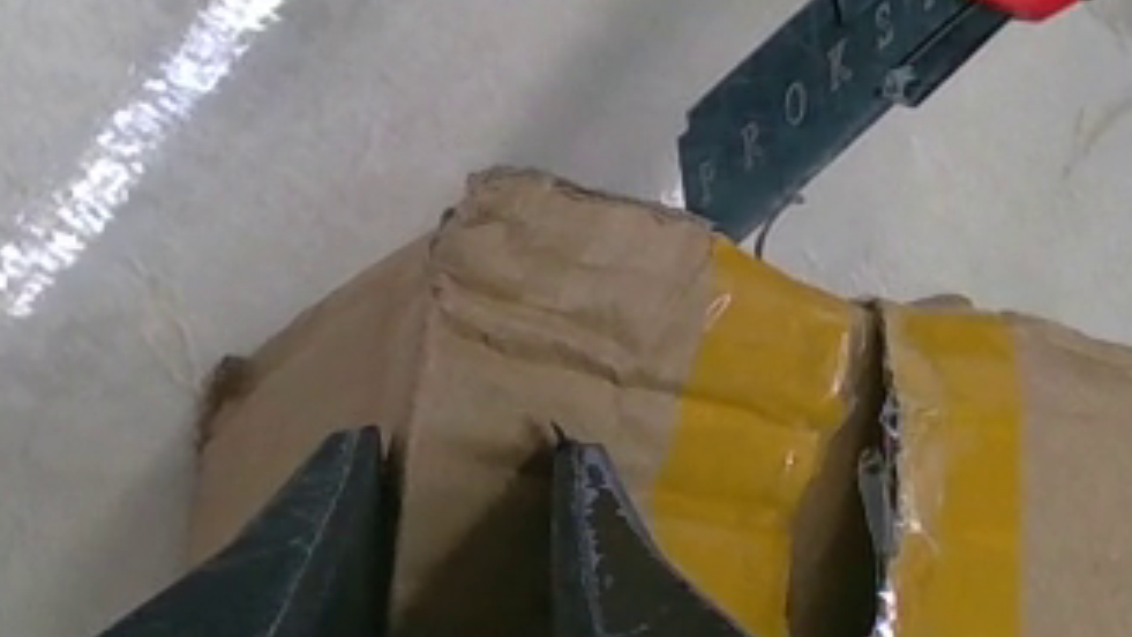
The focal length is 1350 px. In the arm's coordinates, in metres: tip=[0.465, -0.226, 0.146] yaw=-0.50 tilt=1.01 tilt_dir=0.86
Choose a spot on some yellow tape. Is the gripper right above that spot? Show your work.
Yellow tape: at (742, 424)
Going straight down, the gripper lands at: (463, 465)
Offset right in the picture ≈ 0.032 m
Offset up in the picture ≈ 0.005 m
Picture right, in the arm's axes = (cos(yaw), sin(yaw)) = (cos(-0.50), sin(-0.50)) = (0.878, -0.479)
Picture up, in the arm's axes = (-sin(yaw), cos(yaw)) = (0.479, 0.878)
Move = offset right × picture right + offset up × picture up = 0.032 × (0.878, -0.479) + 0.005 × (0.479, 0.878) = (0.030, -0.011) m
Goal = tip + move = (0.465, -0.226) + (0.030, -0.011) = (0.495, -0.237) m
Distance to move = √(0.030² + (-0.011)²) = 0.032 m
Lined up (within 0.02 m)? 0.032 ≥ 0.02, so no
